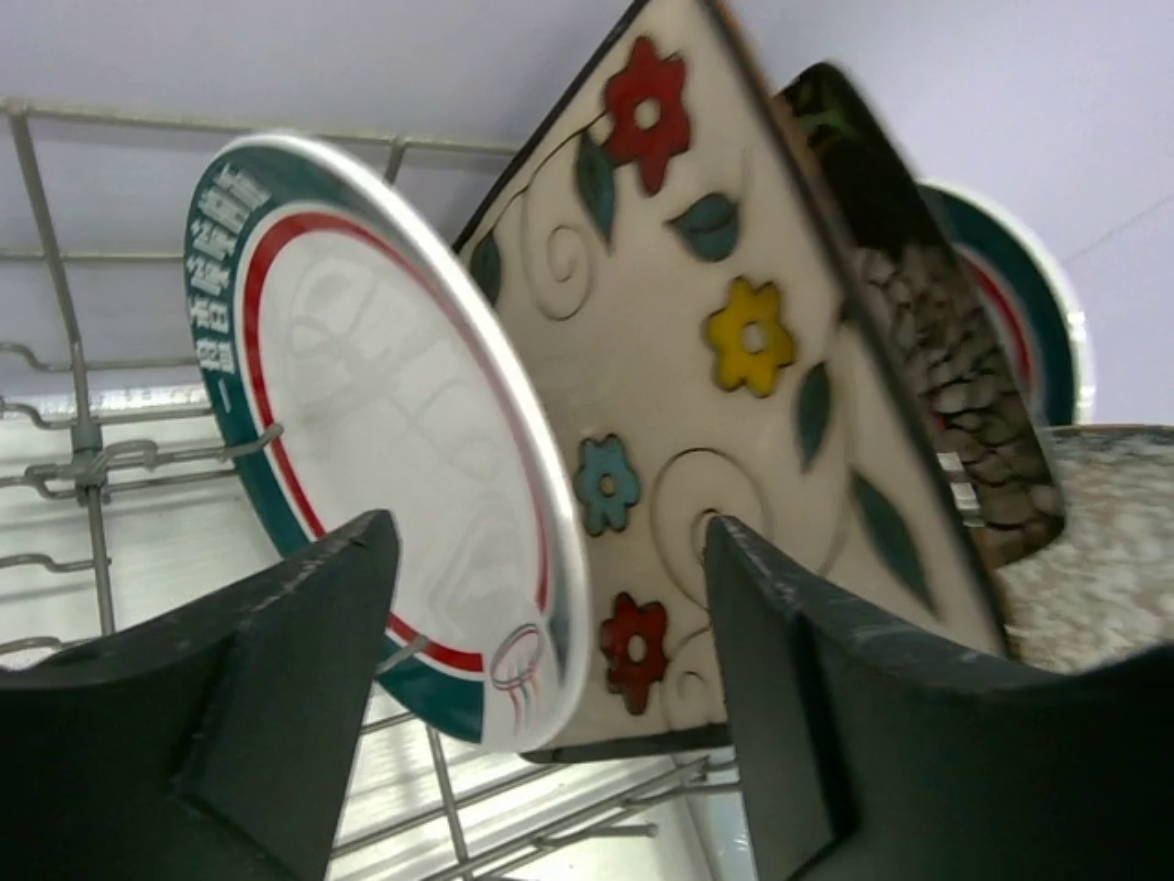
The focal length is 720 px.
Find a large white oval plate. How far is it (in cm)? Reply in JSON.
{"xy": [343, 331], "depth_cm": 21.7}
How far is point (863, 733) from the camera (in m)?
0.065
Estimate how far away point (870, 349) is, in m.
0.167
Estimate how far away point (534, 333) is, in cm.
28.2
